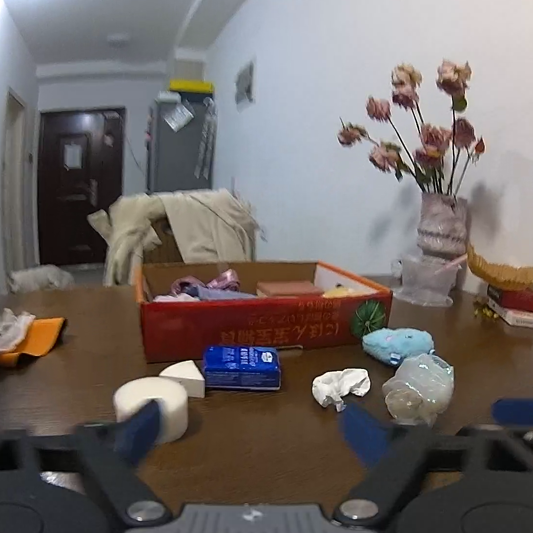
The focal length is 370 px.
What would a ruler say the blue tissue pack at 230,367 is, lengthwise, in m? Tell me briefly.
Roughly 0.073 m.
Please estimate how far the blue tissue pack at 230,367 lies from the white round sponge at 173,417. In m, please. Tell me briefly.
About 0.095 m, straight-line.
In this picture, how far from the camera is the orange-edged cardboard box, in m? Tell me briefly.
About 0.387 m.
